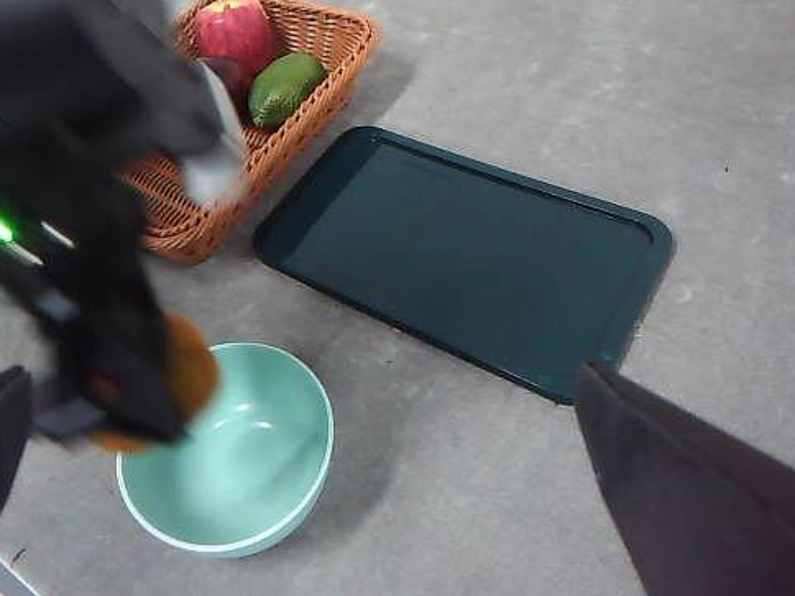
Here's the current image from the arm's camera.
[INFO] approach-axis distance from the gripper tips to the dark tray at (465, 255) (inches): 14.8
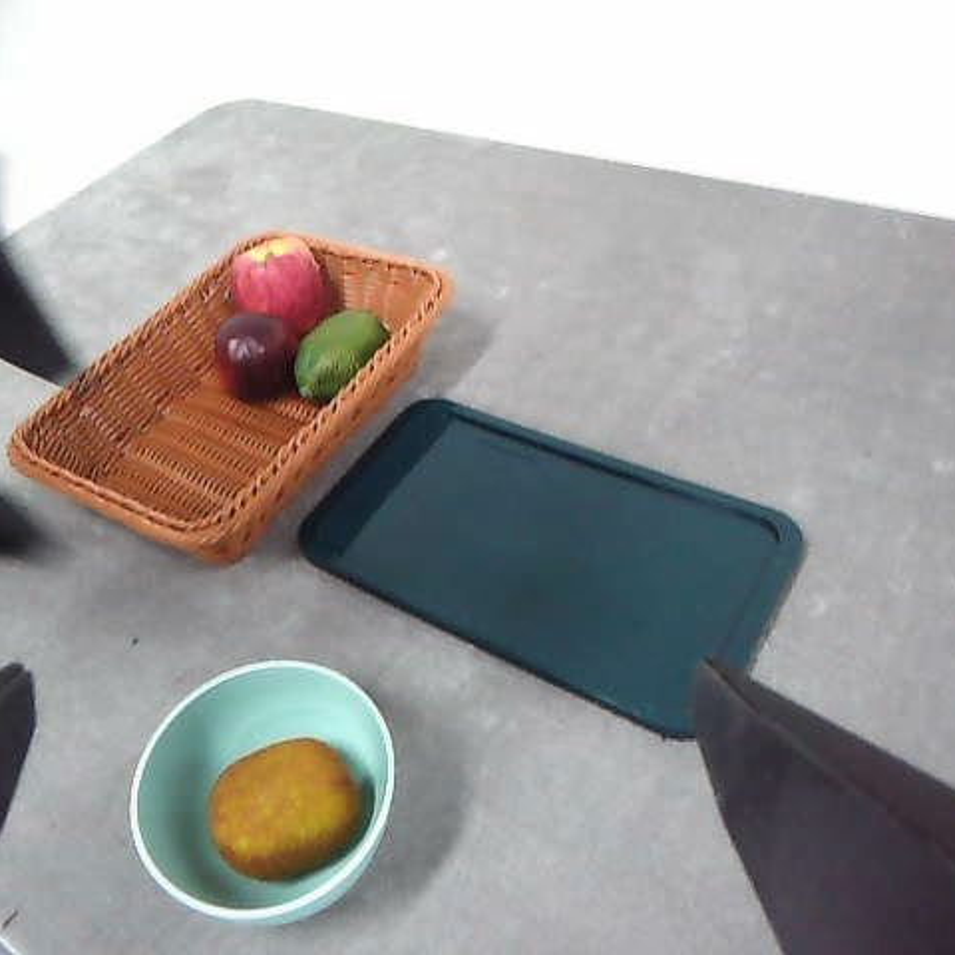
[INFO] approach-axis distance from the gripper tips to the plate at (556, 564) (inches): 14.4
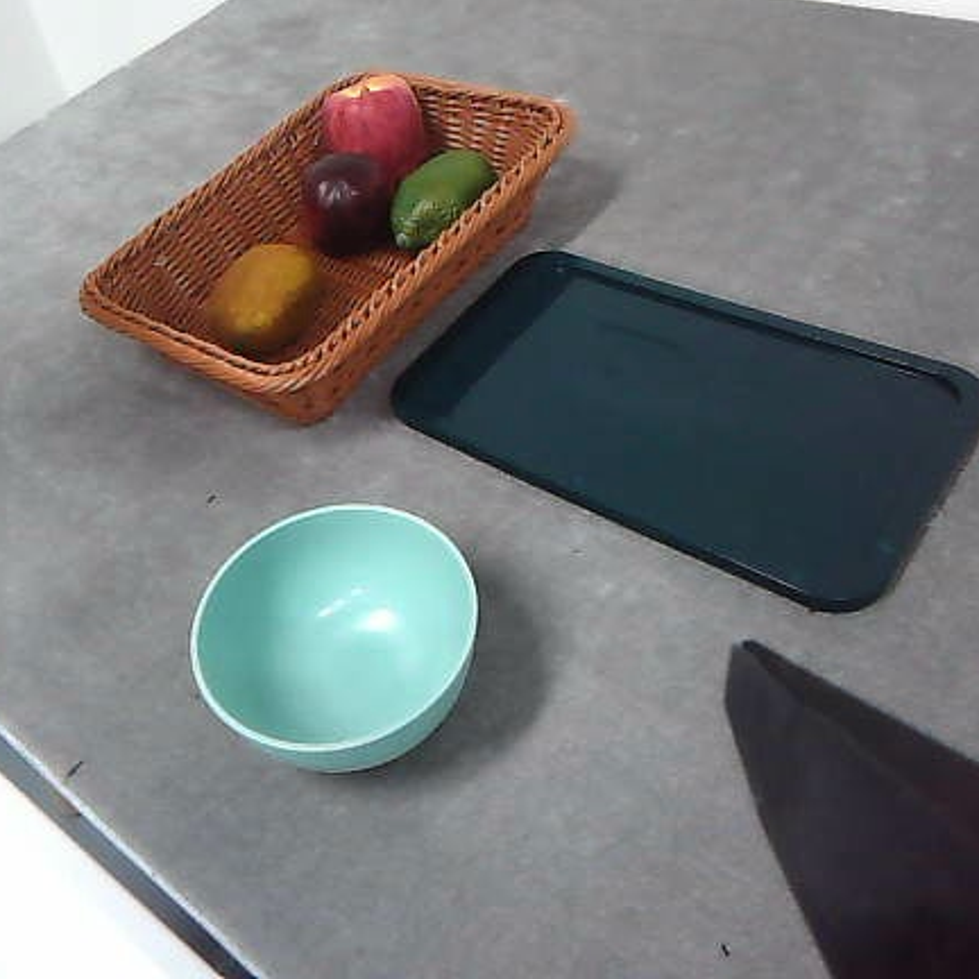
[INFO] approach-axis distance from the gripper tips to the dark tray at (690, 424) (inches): 15.0
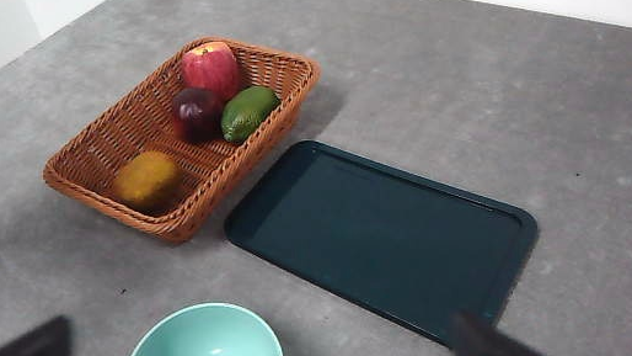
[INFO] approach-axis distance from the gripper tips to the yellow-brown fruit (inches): 16.4
